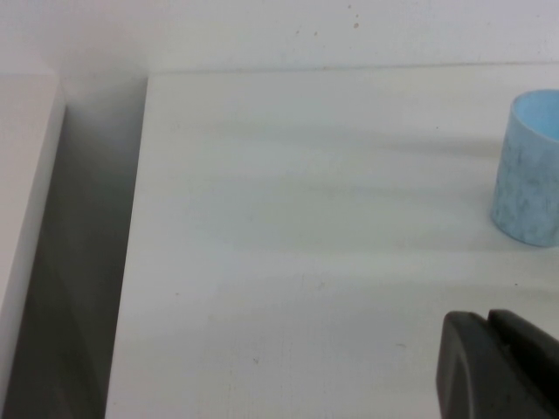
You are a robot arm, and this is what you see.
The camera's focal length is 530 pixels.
For this image, determine the depth of the light blue cup at (527, 170). In cm, please.
Around 33.5 centimeters.
Camera-to-pixel (411, 308) range (cm)?
32.5 centimeters from the camera.
How far is pixel (234, 220) from where the picture was taken (cm)?
It's about 38.7 centimeters away.
pixel (338, 70) further from lens than pixel (182, 332)
(Y/N)
Y
When you look at this picture and think about how far things are from the camera, which would you say is nearer, pixel (505, 300) or pixel (94, 271)?
It looks like pixel (505, 300) is nearer.
depth from camera for pixel (217, 354)
In cm, please.
Maybe 29.5 centimeters.
